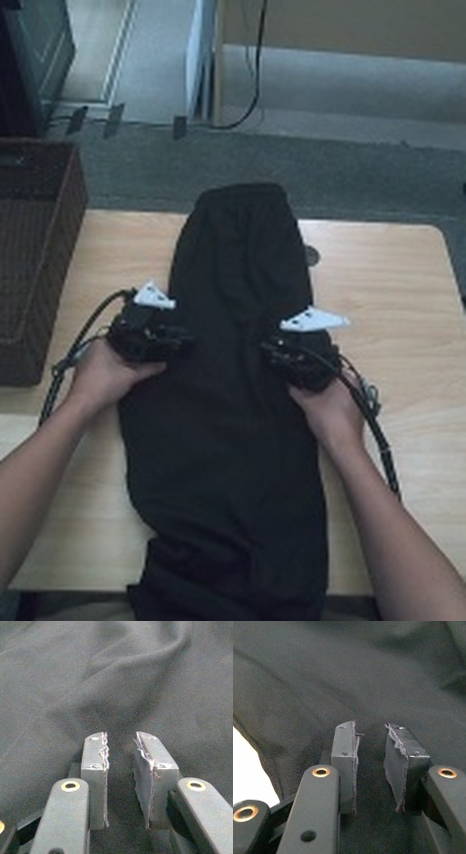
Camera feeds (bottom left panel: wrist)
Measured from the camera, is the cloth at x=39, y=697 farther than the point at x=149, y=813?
yes

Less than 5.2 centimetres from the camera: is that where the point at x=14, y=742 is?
no

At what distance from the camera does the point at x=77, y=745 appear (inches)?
Approximately 5.1 inches.

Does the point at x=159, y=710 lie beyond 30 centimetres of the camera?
no

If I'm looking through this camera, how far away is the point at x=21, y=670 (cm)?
The point at x=21, y=670 sits about 16.7 centimetres away.

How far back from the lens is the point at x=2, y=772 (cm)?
Its depth is about 11.3 centimetres.

